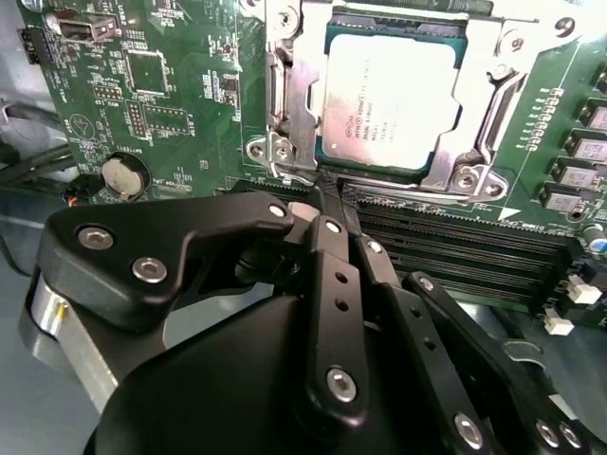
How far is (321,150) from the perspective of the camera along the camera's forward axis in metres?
0.141

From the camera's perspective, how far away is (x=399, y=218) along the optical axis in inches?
6.21

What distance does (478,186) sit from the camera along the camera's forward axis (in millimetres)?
137

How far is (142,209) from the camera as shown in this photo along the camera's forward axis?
85mm

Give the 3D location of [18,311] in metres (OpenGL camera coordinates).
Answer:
(-0.128, -0.039, -0.167)

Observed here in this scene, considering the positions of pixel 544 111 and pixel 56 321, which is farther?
pixel 544 111

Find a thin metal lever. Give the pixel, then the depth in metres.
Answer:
[276, 95], 0.133 metres

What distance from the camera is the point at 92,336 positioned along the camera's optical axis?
0.215 ft

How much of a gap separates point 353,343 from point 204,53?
0.382 ft

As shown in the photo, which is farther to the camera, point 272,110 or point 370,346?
point 272,110

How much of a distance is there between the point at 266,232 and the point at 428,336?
0.049m

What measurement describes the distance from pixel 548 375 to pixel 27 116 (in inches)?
10.78

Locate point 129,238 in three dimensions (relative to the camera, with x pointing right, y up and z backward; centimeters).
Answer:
(-3.5, -0.3, -7.5)

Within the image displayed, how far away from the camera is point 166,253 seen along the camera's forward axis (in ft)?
0.251

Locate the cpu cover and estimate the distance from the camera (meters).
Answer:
(478, 84), 0.116 meters

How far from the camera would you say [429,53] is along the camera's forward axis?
4.45 inches

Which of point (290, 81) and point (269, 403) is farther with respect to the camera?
point (290, 81)

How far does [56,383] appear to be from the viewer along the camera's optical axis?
0.471 feet

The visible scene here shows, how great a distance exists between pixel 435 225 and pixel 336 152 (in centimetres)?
5.3

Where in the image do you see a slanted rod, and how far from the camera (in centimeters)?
(492, 109), 12.0 centimeters
